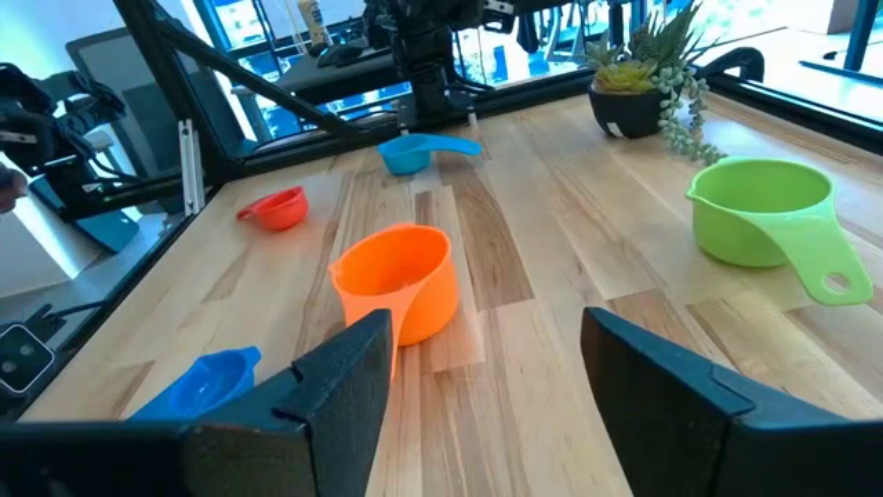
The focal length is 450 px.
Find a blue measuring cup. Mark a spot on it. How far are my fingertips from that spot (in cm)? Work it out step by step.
Where the fingertips would meet: pixel (492, 325), depth ~ 10.9 cm
Blue measuring cup: pixel (406, 152), depth ~ 55.9 cm
Ahead = object depth - fingertip depth = 55.9 - 10.9 = 45.0 cm
Right of the fingertips ~ -6.4 cm
Down from the fingertips ~ -13.9 cm
Total distance = sqrt(ahead**2 + right**2 + down**2) = sqrt(45.0**2 + (-6.4)**2 + (-13.9)**2) = 47.5 cm
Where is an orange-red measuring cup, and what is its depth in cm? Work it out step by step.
Position in the image: (393, 275)
Edge pixels: (380, 231), (418, 341)
Size in the image = sqrt((418 - 380)**2 + (341 - 231)**2) = 116 px
Actual size ~ 8.4 cm
Depth = focal length * actual size / size in the image = 450 * 8.4 / 116 = 32.6 cm
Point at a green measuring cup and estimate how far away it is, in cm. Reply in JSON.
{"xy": [765, 220], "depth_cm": 26.5}
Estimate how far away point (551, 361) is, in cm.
27.5
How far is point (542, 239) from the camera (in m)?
0.39
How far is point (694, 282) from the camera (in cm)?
30.3
